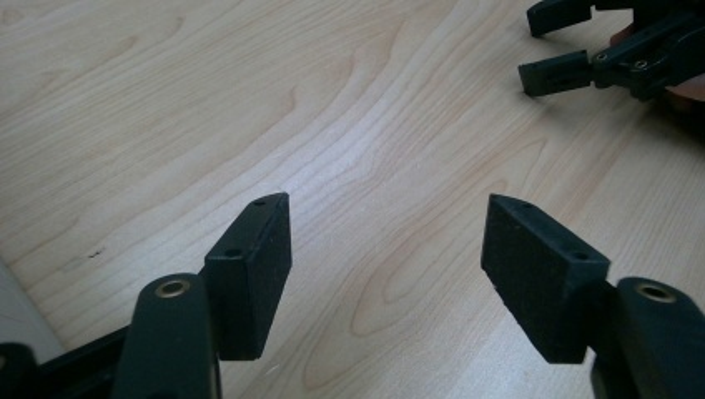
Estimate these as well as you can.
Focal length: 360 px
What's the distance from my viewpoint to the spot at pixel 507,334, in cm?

17.2 centimetres

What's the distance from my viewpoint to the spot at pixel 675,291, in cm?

6.4 centimetres

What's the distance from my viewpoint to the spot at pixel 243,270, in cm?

7.1 centimetres

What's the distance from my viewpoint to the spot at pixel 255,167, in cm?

19.5 centimetres

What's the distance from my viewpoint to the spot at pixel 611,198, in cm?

21.9 centimetres

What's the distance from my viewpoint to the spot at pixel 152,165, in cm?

18.8 centimetres

